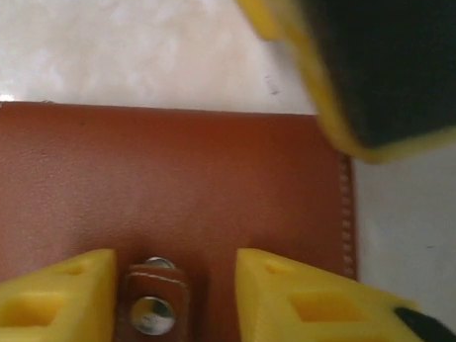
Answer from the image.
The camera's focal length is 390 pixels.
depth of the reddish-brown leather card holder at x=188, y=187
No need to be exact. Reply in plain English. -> The depth of the reddish-brown leather card holder at x=188, y=187 is 102 mm.
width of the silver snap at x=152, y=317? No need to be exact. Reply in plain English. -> Measured across, the silver snap at x=152, y=317 comes to 10 mm.
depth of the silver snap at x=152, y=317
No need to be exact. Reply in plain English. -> Looking through the camera, the silver snap at x=152, y=317 is about 91 mm away.
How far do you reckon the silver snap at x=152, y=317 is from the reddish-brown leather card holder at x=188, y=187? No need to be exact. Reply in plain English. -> Between the silver snap at x=152, y=317 and the reddish-brown leather card holder at x=188, y=187, the distance is 32 mm.
